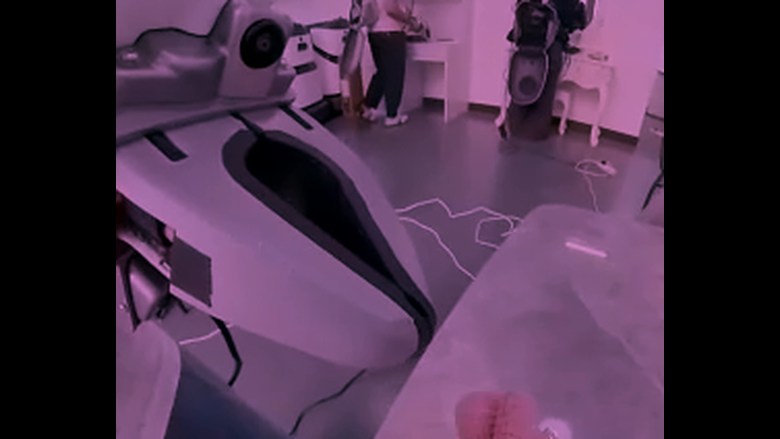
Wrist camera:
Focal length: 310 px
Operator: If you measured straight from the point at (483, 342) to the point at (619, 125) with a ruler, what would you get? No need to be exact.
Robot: 3385 millimeters
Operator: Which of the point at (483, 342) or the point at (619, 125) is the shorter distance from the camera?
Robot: the point at (483, 342)
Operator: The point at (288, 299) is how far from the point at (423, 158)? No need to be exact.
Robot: 2489 millimeters
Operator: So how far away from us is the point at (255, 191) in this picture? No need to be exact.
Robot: 95 millimeters
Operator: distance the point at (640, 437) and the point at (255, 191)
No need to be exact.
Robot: 211 millimeters
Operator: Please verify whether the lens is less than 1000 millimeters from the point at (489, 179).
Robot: no
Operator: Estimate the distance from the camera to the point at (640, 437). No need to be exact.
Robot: 103 millimeters
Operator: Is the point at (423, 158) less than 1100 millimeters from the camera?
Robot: no
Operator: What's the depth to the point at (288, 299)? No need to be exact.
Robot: 84 millimeters
